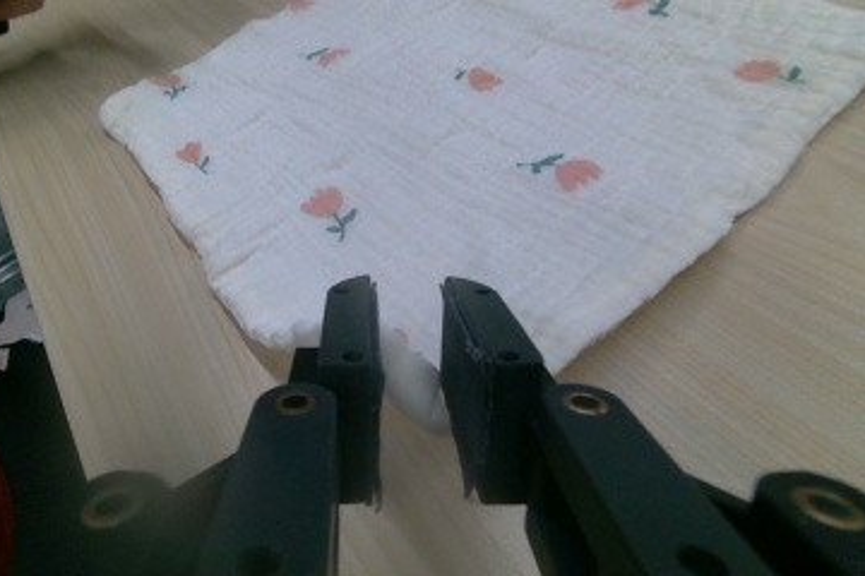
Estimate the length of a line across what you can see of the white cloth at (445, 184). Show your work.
Physical size ≈ 24.5 cm
Endpoints: (154, 184), (774, 184)
Size in the image = 774 − 154 = 620 px
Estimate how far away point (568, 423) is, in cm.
6.6
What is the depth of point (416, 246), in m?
0.19
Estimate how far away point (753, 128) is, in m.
0.20
